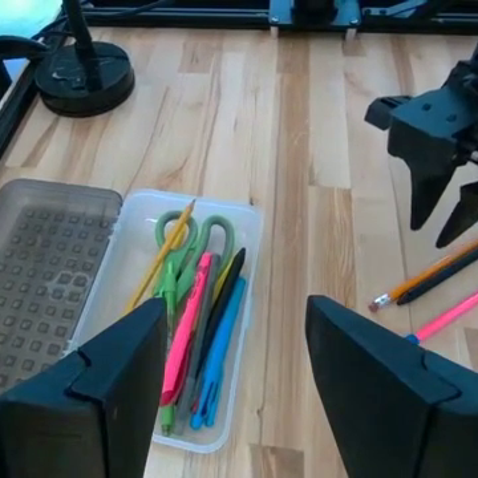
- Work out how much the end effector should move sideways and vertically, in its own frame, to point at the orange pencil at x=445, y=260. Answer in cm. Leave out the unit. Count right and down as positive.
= [21.8, 9.6]
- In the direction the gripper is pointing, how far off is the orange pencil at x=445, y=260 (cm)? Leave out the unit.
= 27.3
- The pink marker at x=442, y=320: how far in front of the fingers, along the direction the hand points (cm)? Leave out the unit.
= 22.3
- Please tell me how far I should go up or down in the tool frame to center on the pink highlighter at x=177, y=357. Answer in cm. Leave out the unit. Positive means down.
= 13.8
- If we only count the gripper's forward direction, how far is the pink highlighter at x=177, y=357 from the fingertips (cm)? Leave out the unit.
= 18.1
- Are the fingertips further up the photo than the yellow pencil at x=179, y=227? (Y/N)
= N
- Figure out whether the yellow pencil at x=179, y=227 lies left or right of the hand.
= left
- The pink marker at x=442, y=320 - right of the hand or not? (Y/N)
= Y
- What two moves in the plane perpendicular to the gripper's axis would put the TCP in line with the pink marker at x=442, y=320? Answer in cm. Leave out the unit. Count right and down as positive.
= [19.6, 13.1]
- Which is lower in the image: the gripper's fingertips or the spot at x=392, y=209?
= the gripper's fingertips
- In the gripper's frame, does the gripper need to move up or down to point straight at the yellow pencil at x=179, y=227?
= down
